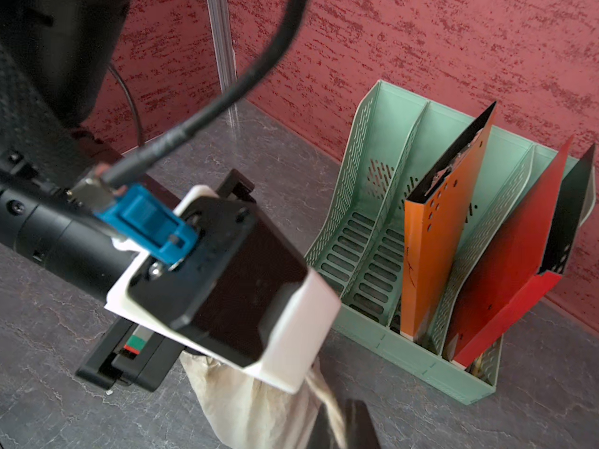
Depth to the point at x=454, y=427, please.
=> 44.4 centimetres
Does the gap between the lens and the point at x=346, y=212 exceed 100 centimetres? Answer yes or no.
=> No
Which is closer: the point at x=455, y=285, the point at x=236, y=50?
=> The point at x=455, y=285
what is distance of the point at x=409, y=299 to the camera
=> 37.6 centimetres
